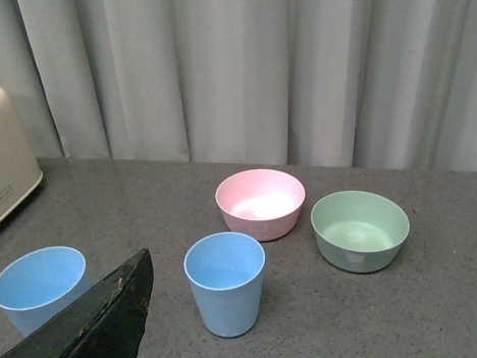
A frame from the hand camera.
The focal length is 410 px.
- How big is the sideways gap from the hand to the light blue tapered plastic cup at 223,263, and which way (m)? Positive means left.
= 0.066
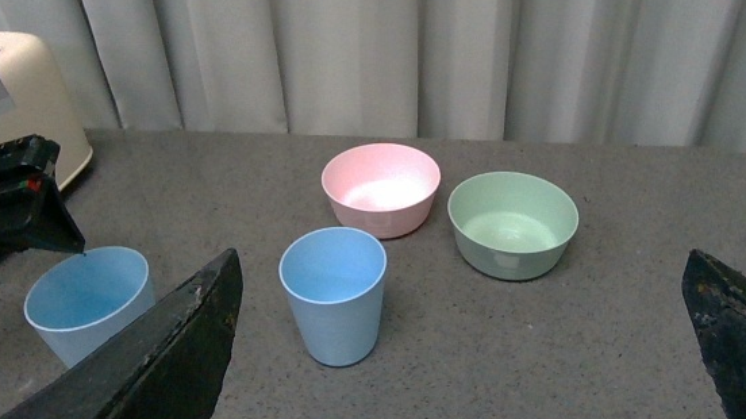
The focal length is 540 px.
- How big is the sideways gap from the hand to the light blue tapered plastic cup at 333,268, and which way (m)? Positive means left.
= 0.068
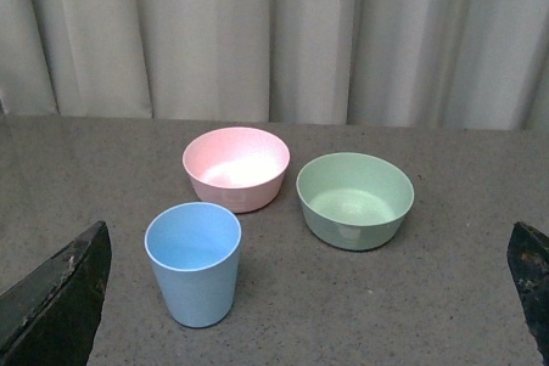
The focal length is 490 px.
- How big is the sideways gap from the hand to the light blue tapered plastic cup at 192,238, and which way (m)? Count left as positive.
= 0.068
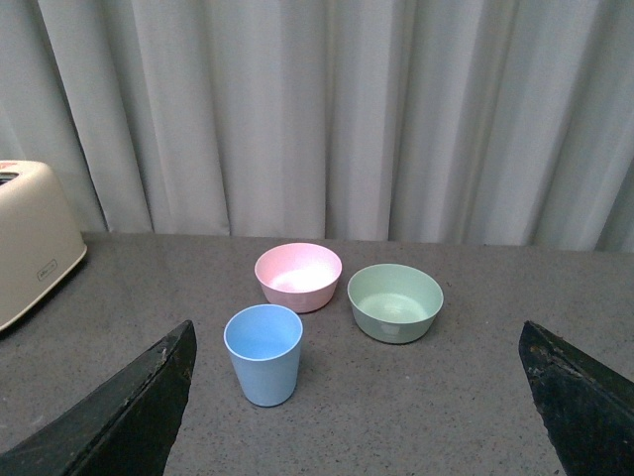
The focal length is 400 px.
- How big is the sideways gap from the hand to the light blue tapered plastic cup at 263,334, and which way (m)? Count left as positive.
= 0.068
